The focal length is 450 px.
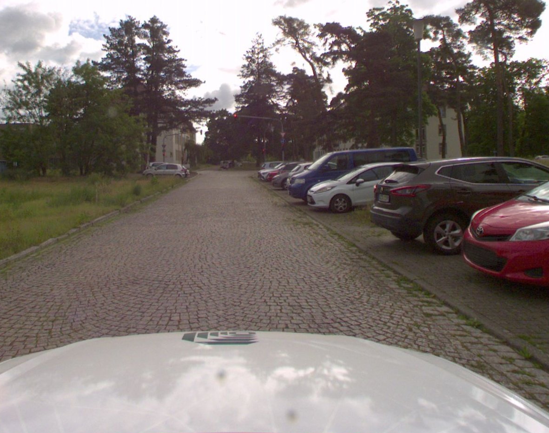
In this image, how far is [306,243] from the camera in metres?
8.81

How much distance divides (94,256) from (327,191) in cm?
835

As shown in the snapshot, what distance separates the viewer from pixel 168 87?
2359 inches

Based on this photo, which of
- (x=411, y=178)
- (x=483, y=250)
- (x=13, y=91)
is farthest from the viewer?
(x=13, y=91)

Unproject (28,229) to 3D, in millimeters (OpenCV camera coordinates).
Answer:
(-5583, 302, 9617)

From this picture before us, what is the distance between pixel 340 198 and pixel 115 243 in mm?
7733

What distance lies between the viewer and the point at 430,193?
25.8 ft

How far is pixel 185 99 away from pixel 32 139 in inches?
1218

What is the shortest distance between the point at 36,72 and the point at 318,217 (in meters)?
31.9

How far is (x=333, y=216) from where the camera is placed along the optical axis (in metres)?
13.4

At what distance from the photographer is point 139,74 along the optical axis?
61674 millimetres

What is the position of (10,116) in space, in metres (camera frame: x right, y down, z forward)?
(-23.50, -8.60, 36.43)

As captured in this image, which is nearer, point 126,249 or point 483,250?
point 483,250

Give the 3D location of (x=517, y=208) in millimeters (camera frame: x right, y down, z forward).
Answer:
(2897, -130, 6000)

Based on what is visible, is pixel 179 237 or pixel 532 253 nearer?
pixel 532 253

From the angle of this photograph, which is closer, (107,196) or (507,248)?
(507,248)

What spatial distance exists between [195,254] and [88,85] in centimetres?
3138

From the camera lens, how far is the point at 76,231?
10.4 metres

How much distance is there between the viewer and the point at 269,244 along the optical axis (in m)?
8.57

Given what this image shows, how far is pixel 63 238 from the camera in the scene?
31.3ft

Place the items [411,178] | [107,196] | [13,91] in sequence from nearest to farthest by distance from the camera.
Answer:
[411,178] < [107,196] < [13,91]

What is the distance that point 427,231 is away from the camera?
7.92 m

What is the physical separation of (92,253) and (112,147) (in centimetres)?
3028
